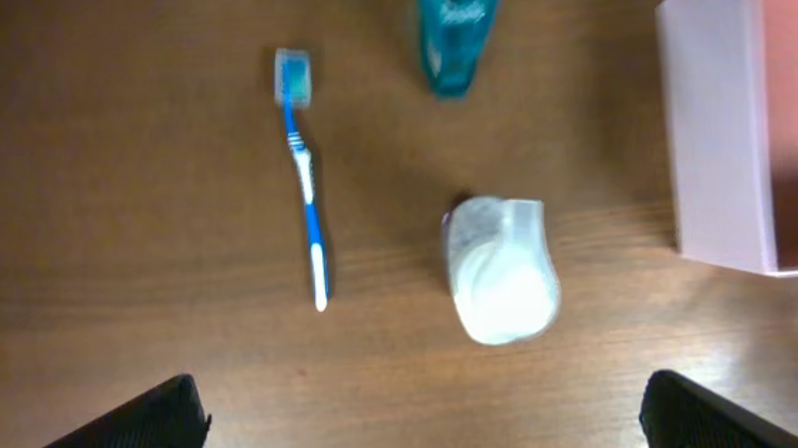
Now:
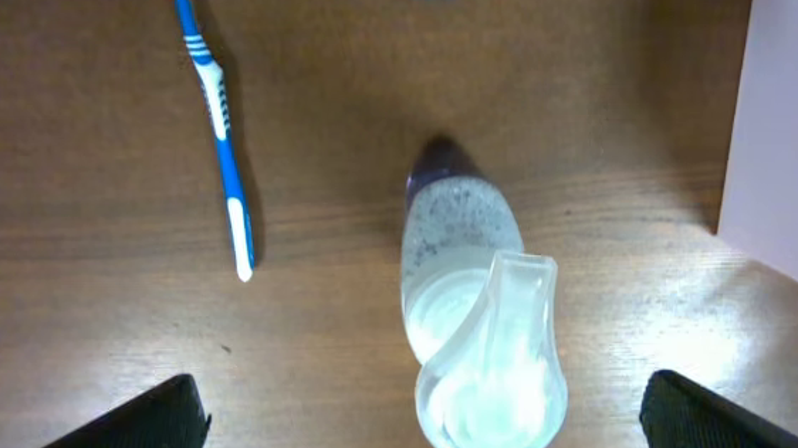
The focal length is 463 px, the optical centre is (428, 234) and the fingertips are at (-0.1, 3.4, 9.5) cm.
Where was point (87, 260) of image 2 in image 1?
[200, 302]
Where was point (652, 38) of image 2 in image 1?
[604, 118]
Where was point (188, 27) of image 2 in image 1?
[290, 128]
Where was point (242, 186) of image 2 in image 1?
[321, 236]
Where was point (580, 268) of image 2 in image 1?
[579, 287]
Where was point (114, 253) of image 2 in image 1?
[220, 295]
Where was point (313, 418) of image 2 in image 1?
[371, 435]
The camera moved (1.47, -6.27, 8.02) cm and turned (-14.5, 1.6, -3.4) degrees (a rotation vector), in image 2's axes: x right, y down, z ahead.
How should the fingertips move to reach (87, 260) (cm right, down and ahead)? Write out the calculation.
Match in image 1: (200, 302)
Lens distortion: small
Corrected for the turn = (200, 302) rotated by (14.5, -1.6, 3.4) degrees = (184, 170)
Parallax in x = 184 - 87 = 97 px
Pixels from centre = 184 - 428 = -244 px
Depth = (focal length * move right - pixels from centre * move ahead) / parallax = (463 * 1.47 - (-244) * 8.02) / 97 = (680.61 - (-1956.88)) / 97 = 2637.49 / 97 = 27.2 cm
Right of the camera ≈ -20.3 cm
Down from the camera ≈ 1.5 cm
Offset = (right, down, depth) - fingertips = (-20.3, 1.5, 27.2) - (-0.1, 3.4, 9.5) = (-20.2, -1.9, 17.7) cm
Would closing now pinch that exact spot? no
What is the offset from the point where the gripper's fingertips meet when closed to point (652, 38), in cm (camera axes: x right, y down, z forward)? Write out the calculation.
Match in image 1: (604, 118)
Lens distortion: small
Corrected for the turn = (604, 118) rotated by (14.5, -1.6, 3.4) degrees = (617, -4)
Parallax in y = -4 - 38 = -42 px
Pixels from centre = -4 - 234 = -238 px
Depth = (focal length * move down - pixels from centre * move ahead) / parallax = (463 * (-6.27) - (-238) * 8.02) / (-42) = (-2903.01 - (-1908.76)) / (-42) = -994.25 / (-42) = 23.7 cm
Right of the camera ≈ 11.6 cm
Down from the camera ≈ -10.1 cm
Offset = (right, down, depth) - fingertips = (11.6, -10.1, 23.7) - (-0.1, 3.4, 9.5) = (11.7, -13.5, 14.2) cm
Would closing now pinch that exact spot? no
